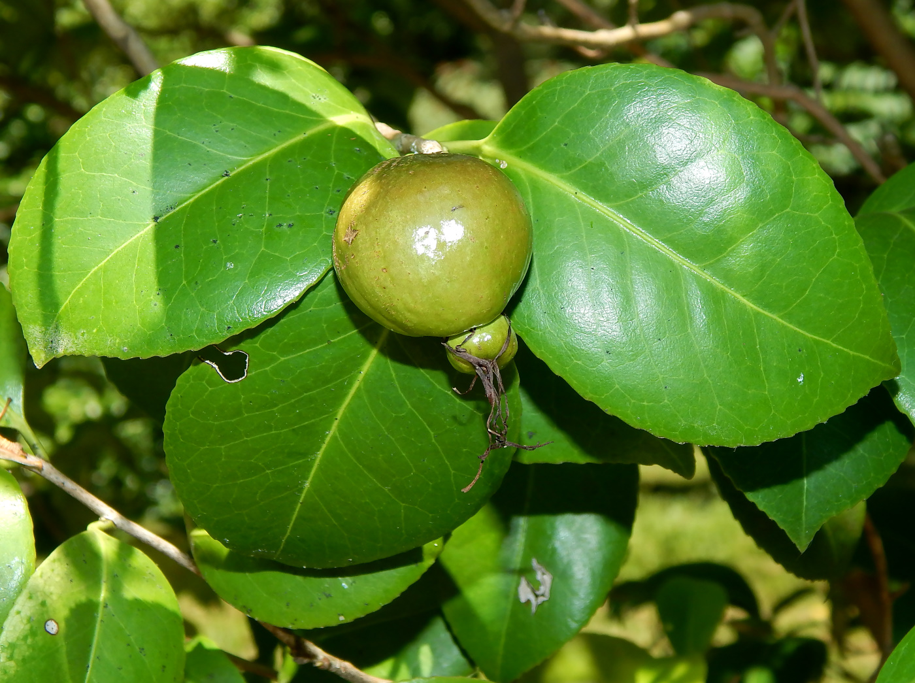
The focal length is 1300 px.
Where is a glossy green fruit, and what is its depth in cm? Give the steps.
Location: (432, 244)
Edges: (334, 260), (530, 227)
Span in pixels = √((530 - 334)² + (260 - 227)²) = 199 px
True span ≈ 3.4 cm
Distance from the camera = focal length × true span / span in pixels = 1300 × 3.4 / 199 = 22.2 cm
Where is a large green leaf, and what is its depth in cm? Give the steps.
Location: (689, 258)
Edges: (528, 93), (839, 412)
Span in pixels = √((839 - 528)² + (412 - 93)²) = 446 px
True span ≈ 8.1 cm
Distance from the camera = focal length × true span / span in pixels = 1300 × 8.1 / 446 = 23.6 cm
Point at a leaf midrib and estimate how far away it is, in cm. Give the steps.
Location: (660, 246)
Edges: (484, 144), (894, 371)
Span in pixels = √((894 - 484)² + (371 - 144)²) = 469 px
True span ≈ 8.7 cm
Distance from the camera = focal length × true span / span in pixels = 1300 × 8.7 / 469 = 24.1 cm
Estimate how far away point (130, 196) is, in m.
0.243
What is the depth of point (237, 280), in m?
0.238
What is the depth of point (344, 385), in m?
0.254
